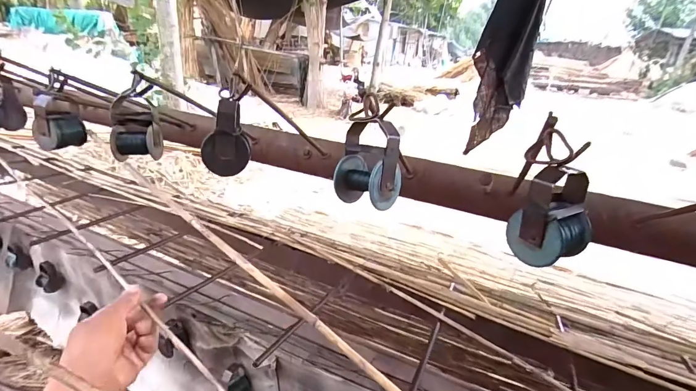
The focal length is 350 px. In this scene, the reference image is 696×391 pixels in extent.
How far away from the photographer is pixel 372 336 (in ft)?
2.807

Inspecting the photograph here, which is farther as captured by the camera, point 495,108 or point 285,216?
point 285,216

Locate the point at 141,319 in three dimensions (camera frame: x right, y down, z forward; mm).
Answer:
(-215, 130, 370)

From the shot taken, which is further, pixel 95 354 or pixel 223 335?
pixel 223 335

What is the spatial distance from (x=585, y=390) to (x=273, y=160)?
804 mm

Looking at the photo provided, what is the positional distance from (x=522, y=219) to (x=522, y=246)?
2.3 cm

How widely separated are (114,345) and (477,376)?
0.693 m

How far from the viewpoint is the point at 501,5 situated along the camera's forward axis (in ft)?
6.159

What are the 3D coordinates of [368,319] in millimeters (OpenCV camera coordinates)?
(48, 294, 843)

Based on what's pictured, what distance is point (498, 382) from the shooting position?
733 millimetres

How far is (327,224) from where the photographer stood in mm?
2672

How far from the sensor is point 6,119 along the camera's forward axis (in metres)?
0.560

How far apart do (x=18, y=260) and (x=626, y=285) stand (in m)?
2.682

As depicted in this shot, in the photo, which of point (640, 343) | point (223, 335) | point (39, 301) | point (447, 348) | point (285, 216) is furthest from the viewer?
point (285, 216)

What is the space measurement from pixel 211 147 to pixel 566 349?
499 mm

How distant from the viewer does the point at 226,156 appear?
14.30 inches

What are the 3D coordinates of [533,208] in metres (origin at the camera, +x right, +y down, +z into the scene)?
(0.141, 0.010, 0.269)

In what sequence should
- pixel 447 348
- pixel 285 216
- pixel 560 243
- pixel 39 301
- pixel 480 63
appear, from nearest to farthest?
pixel 560 243 < pixel 447 348 < pixel 39 301 < pixel 480 63 < pixel 285 216

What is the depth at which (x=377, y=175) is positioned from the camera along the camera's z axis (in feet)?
0.968

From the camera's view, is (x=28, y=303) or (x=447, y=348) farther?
(x=28, y=303)

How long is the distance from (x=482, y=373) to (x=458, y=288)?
0.980 ft

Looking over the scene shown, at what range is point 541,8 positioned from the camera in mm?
1802

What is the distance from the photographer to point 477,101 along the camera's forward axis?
7.261ft
